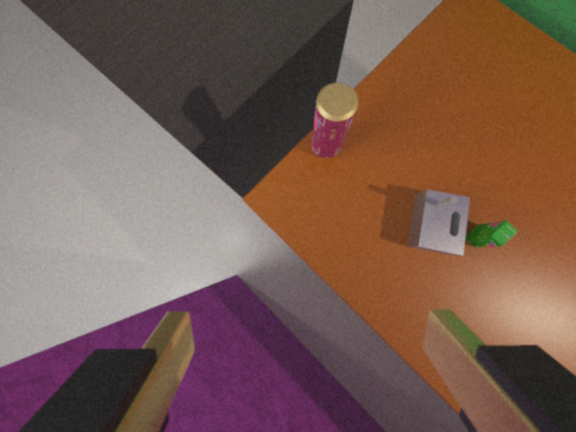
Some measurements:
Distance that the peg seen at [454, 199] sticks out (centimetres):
3.6
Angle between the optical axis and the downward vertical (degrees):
8
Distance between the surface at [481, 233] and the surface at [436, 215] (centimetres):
7.4
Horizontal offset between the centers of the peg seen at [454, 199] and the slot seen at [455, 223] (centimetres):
3.7
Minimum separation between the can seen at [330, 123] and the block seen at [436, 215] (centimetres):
15.1
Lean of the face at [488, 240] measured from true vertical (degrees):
0
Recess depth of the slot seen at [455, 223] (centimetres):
1.7
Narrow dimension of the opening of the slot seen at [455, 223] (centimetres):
1.3
